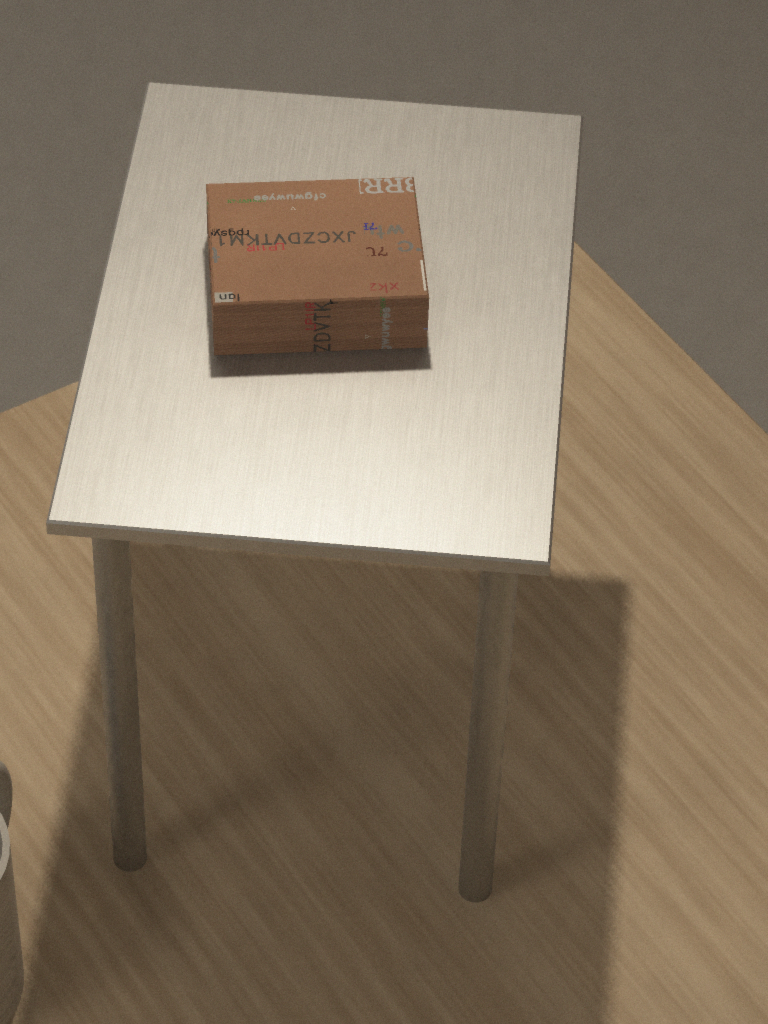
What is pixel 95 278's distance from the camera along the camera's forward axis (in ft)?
8.848

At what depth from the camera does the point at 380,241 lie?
1208mm

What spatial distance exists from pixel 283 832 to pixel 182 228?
10.87 inches

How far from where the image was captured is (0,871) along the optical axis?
1.212 m

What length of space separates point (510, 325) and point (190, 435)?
141mm

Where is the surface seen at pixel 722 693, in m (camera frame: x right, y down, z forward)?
(0.156, 0.084, 1.405)

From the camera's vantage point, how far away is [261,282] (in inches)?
46.86

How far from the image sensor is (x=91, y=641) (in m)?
1.417

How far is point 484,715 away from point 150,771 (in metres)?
0.203

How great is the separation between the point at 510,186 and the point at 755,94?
65.63 inches

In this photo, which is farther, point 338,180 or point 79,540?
point 79,540

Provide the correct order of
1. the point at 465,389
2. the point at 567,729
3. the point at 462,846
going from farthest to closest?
the point at 567,729 → the point at 462,846 → the point at 465,389

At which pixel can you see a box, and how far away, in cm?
(316,266), 119.7 cm

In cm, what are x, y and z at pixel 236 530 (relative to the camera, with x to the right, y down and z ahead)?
(-5.5, 0.7, 113.8)

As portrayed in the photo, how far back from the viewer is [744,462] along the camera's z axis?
150.7 cm

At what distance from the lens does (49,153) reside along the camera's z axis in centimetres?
281.2

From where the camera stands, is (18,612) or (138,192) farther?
(18,612)

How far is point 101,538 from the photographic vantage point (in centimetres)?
114.3
